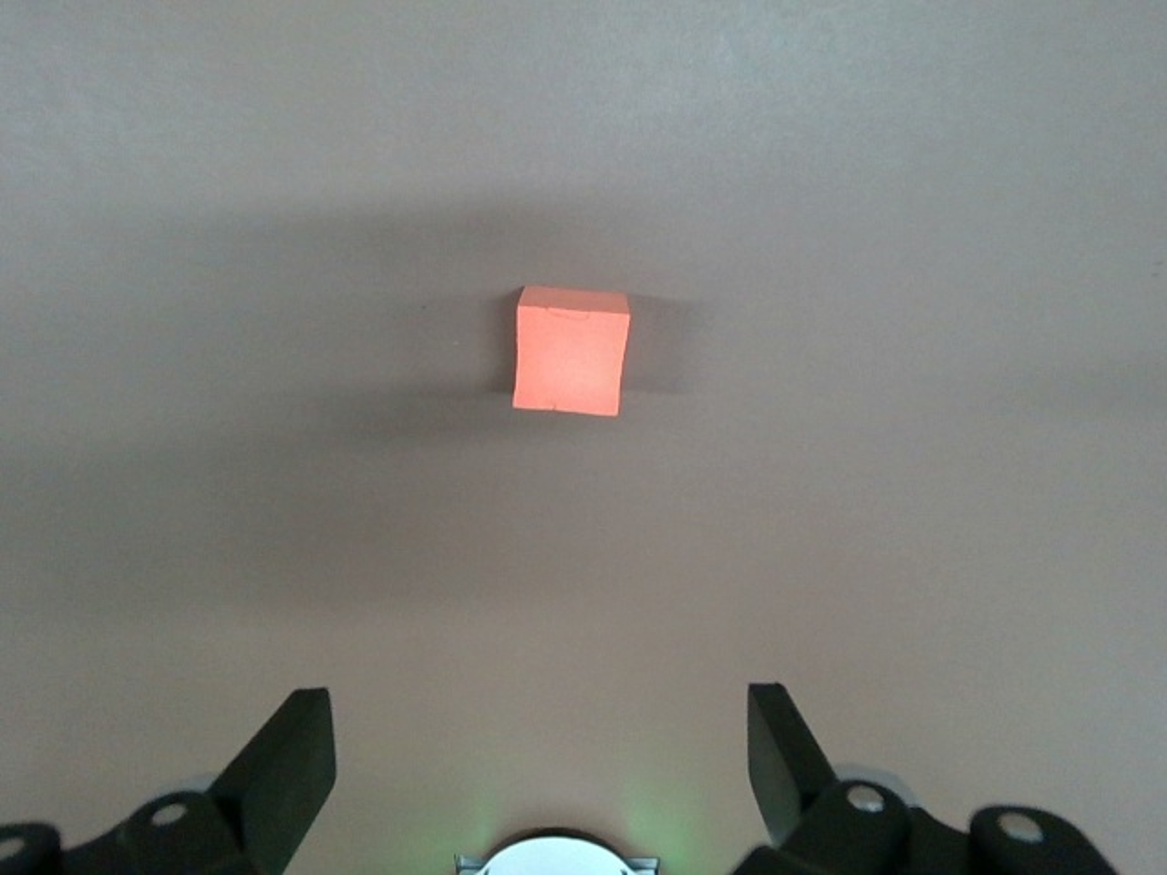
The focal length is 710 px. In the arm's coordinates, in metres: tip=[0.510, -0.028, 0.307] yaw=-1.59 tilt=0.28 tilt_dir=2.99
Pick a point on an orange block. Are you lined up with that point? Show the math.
Orange block: at (573, 329)
Spot straight below the gripper: (580, 373)
Gap right in the image ≈ -0.004 m
Gap up in the image ≈ 0.025 m
Image right, in the arm's axes = (cos(yaw), sin(yaw)) = (cos(-1.59), sin(-1.59)) = (-0.019, -1.000)
Image up, in the arm's axes = (-sin(yaw), cos(yaw)) = (1.000, -0.019)
Move = gap right × image right + gap up × image up = -0.004 × (-0.019, -1.000) + 0.025 × (1.000, -0.019) = (0.025, 0.004) m
New position = tip + move = (0.510, -0.028) + (0.025, 0.004) = (0.535, -0.024) m
Length of the move = √(0.025² + 0.004²) = 0.025 m
Lined up (within 0.02 m)? 0.025 ≥ 0.02, so no
